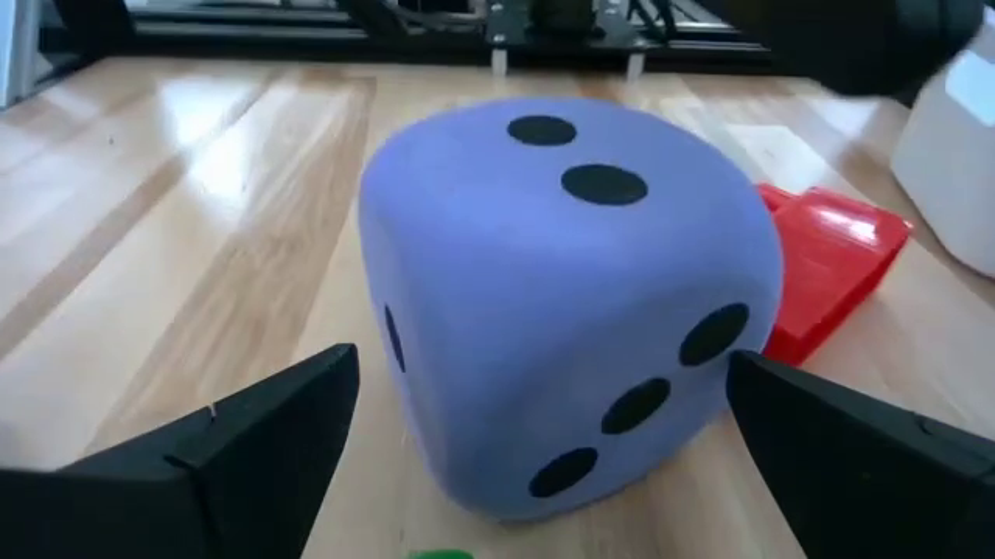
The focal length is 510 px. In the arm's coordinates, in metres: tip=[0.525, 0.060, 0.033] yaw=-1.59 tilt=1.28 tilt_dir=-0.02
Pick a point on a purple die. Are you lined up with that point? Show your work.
Purple die: at (560, 295)
Where the gripper would land if lowered vertically: (547, 368)
Gap right in the image: about -0.002 m
Gap up in the image: about -0.014 m (measured in the arm's xy plane; from this camera angle, the point appears above the landing spot)
Image right, in the arm's axes = (cos(yaw), sin(yaw)) = (cos(-1.59), sin(-1.59)) = (-0.019, -1.000)
Image up, in the arm's axes = (-sin(yaw), cos(yaw)) = (1.000, -0.019)
Move = gap right * image right + gap up * image up = -0.002 * (-0.019, -1.000) + (-0.014) * (1.000, -0.019) = (-0.014, 0.002) m
New position = tip + move = (0.525, 0.060) + (-0.014, 0.002) = (0.511, 0.062) m
Distance to move = sqrt((-0.014)^2 + 0.002^2) = 0.014 m
Lined up (within 0.02 m)? 0.014 < 0.02, so yes
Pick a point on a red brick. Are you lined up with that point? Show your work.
Red brick: at (832, 256)
Where the gripper would land if lowered vertically: (547, 368)
Gap right in the image: about 0.102 m
Gap up in the image: about 0.066 m
Image right, in the arm's axes = (cos(yaw), sin(yaw)) = (cos(-1.59), sin(-1.59)) = (-0.019, -1.000)
Image up, in the arm's axes = (-sin(yaw), cos(yaw)) = (1.000, -0.019)
Move = gap right * image right + gap up * image up = 0.102 * (-0.019, -1.000) + 0.066 * (1.000, -0.019) = (0.064, -0.103) m
New position = tip + move = (0.525, 0.060) + (0.064, -0.103) = (0.589, -0.043) m
Distance to move = sqrt(0.064^2 + (-0.103)^2) = 0.121 m
Lined up (within 0.02 m)? 0.121 >= 0.02, so no
